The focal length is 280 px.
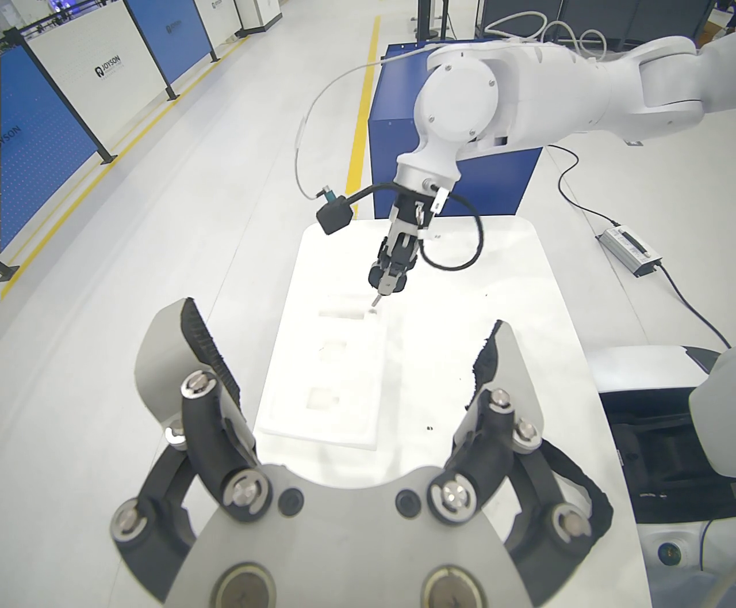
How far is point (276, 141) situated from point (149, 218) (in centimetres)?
120.2

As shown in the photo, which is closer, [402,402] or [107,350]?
[402,402]

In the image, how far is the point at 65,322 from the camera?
151.3 centimetres

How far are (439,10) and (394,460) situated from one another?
5611mm

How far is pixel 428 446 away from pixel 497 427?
418mm

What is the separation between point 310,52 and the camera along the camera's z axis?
3.654m

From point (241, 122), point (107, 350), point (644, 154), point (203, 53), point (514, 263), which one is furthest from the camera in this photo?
point (203, 53)

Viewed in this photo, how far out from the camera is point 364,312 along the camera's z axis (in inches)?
22.10

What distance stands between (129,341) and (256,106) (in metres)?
2.733

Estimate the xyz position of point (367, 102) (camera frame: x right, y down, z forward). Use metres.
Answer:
(0.142, -1.953, 2.536)

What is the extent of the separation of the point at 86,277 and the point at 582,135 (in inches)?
142.47

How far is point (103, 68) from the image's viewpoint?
244.3 cm

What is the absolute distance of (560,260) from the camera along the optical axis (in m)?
1.362

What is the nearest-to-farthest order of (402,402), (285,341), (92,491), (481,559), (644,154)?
(481,559) → (402,402) → (285,341) → (92,491) → (644,154)

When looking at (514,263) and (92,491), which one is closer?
(514,263)

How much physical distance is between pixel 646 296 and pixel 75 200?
4126mm

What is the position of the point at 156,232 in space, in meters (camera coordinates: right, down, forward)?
(-1.355, -0.524, 1.850)

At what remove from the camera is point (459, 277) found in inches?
24.45

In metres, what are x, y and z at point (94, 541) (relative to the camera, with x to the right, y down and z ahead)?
(-0.961, 0.862, 0.898)

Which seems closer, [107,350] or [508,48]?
[508,48]

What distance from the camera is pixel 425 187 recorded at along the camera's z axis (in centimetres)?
31.9

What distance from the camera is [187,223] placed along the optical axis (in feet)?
6.108

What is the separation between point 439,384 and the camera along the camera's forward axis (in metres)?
0.495
